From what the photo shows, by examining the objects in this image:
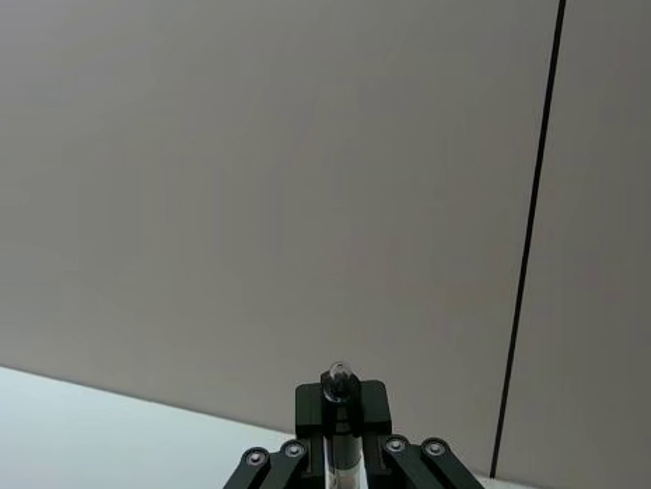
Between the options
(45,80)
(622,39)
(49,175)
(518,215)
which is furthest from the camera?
(49,175)

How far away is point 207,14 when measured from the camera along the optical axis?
0.410 m

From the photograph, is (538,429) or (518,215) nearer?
(518,215)

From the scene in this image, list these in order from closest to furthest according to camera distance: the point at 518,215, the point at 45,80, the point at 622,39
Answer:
the point at 622,39 < the point at 518,215 < the point at 45,80

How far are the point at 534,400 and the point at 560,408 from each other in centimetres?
2.1

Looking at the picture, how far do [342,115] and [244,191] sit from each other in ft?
0.347

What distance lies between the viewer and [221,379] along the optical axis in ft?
1.748

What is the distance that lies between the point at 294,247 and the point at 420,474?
336 mm

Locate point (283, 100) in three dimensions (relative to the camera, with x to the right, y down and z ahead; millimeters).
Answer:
(-32, -110, 417)

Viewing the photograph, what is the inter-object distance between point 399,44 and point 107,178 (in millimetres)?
282

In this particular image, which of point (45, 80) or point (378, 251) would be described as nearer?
point (378, 251)

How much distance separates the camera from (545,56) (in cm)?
35.2

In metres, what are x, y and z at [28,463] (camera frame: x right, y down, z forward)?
(-0.258, 0.190, 0.480)

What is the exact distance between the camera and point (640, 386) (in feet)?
1.345

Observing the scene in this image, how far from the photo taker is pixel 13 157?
0.512 m

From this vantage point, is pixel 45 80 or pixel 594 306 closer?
pixel 594 306

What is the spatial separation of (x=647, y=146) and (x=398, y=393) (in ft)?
0.891

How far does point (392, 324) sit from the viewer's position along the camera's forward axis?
457 millimetres

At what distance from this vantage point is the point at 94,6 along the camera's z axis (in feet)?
1.425

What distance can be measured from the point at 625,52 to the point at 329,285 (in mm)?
269

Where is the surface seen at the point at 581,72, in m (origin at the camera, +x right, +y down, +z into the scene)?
(0.164, -0.111, 0.348)

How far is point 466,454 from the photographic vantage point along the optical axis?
47.9 cm

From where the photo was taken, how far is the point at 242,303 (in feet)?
1.624
